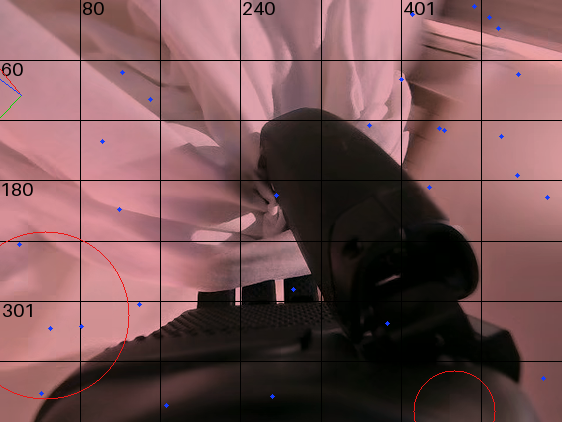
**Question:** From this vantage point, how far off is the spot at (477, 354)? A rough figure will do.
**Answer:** 4 cm

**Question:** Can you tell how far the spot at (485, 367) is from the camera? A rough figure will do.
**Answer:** 4 cm

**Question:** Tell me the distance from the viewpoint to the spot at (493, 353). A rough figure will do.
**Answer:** 4 cm

